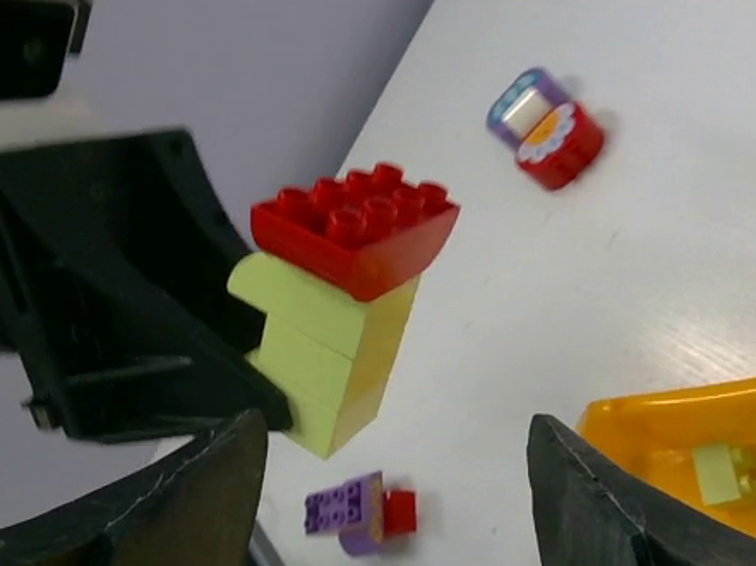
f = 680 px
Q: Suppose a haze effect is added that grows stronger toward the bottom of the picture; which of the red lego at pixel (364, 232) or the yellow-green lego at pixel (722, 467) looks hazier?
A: The yellow-green lego.
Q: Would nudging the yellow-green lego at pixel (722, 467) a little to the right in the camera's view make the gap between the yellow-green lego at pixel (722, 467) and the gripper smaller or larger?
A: Larger.
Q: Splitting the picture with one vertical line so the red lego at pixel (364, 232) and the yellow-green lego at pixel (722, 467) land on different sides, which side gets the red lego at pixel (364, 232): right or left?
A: Left.
